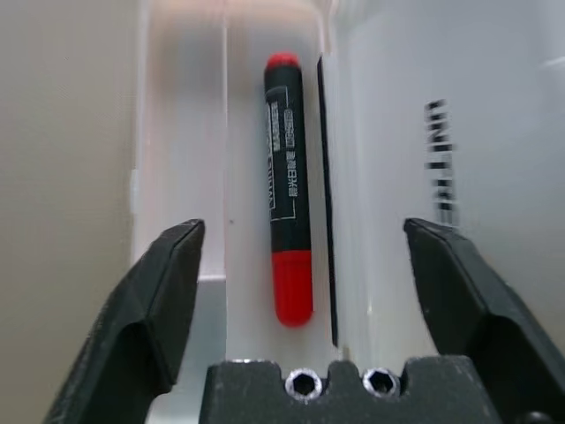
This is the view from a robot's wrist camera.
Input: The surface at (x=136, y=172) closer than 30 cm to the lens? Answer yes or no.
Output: yes
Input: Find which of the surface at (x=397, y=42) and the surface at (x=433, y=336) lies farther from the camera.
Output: surface at (x=397, y=42)
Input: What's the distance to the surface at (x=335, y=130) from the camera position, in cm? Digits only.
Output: 16.2
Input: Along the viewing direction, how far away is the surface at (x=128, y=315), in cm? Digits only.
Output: 7.6
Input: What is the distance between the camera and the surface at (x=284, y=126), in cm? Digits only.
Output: 15.6
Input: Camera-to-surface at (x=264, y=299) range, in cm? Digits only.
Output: 15.0
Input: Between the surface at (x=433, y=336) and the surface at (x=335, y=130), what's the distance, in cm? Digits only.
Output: 10.0
